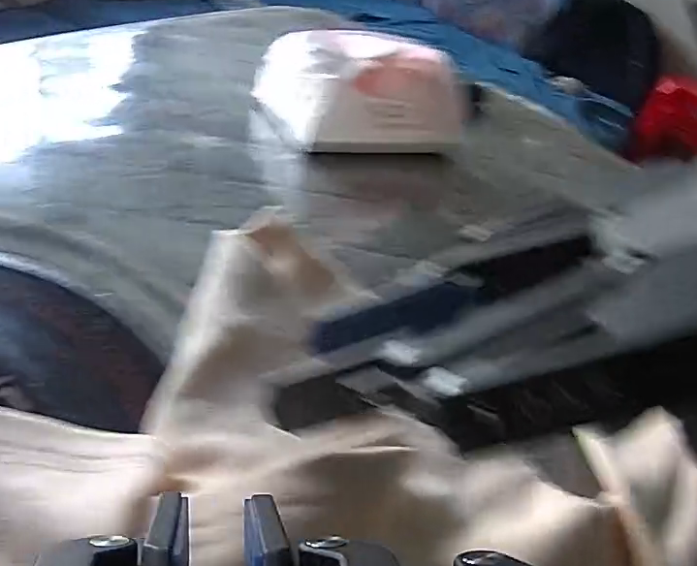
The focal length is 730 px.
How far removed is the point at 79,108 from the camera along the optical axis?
43.2 cm

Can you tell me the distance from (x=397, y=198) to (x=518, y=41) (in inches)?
71.23

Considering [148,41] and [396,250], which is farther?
[148,41]

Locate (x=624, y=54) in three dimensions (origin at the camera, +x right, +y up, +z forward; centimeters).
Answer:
(82.7, 66.4, 191.5)

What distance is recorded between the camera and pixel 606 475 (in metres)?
0.26

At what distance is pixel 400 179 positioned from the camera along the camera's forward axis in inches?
17.65

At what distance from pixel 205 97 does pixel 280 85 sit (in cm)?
6.1

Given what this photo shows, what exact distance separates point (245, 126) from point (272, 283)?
20.6 centimetres

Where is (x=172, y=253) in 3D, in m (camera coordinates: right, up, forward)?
(-0.082, 0.014, 0.328)

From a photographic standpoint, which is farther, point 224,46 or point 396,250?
point 224,46

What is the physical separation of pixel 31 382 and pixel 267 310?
0.307ft

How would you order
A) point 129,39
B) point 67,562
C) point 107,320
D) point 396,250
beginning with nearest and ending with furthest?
point 67,562
point 107,320
point 396,250
point 129,39

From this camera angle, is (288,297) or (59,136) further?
(59,136)

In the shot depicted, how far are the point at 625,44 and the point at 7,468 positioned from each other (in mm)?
2086

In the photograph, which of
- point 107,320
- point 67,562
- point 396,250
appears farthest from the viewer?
point 396,250

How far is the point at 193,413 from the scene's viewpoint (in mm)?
231

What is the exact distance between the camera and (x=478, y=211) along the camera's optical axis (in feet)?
1.45

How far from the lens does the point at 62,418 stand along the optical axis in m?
0.24

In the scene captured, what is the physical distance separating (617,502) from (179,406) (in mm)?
159

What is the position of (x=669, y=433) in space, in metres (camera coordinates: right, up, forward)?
(0.153, -0.066, 0.307)

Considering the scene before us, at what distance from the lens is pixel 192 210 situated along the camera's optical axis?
0.36 meters

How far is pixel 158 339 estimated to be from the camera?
0.918ft

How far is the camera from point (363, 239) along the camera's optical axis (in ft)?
1.24
